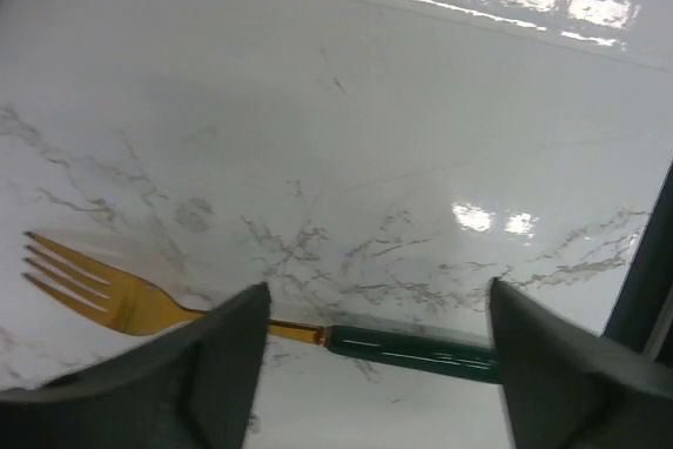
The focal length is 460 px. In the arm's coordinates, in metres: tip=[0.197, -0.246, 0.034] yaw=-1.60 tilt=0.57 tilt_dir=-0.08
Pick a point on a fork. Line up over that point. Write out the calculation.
Fork: at (115, 299)
Spot straight below the gripper: (376, 264)
Offset right in the picture ~ -0.088 m
Offset up in the picture ~ -0.004 m
Picture right, in the arm's axes = (cos(yaw), sin(yaw)) = (cos(-1.60), sin(-1.60)) = (-0.029, -1.000)
Picture up, in the arm's axes = (-sin(yaw), cos(yaw)) = (1.000, -0.029)
Move = offset right * picture right + offset up * picture up = -0.088 * (-0.029, -1.000) + (-0.004) * (1.000, -0.029) = (-0.001, 0.088) m
New position = tip + move = (0.197, -0.246) + (-0.001, 0.088) = (0.196, -0.158) m
Length of the move = sqrt((-0.001)**2 + 0.088**2) = 0.088 m
Lined up before moving (within 0.02 m)? 0.088 >= 0.02, so no
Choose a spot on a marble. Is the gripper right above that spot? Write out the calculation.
Marble: at (377, 133)
Spot straight below the gripper: (376, 264)
Offset right in the picture ~ 0.001 m
Offset up in the picture ~ 0.049 m
Picture right, in the arm's axes = (cos(yaw), sin(yaw)) = (cos(-1.60), sin(-1.60)) = (-0.029, -1.000)
Picture up, in the arm's axes = (-sin(yaw), cos(yaw)) = (1.000, -0.029)
Move = offset right * picture right + offset up * picture up = 0.001 * (-0.029, -1.000) + 0.049 * (1.000, -0.029) = (0.049, -0.002) m
New position = tip + move = (0.197, -0.246) + (0.049, -0.002) = (0.246, -0.248) m
Length of the move = sqrt(0.049**2 + (-0.002)**2) = 0.049 m
Lined up (within 0.02 m)? 0.049 >= 0.02, so no
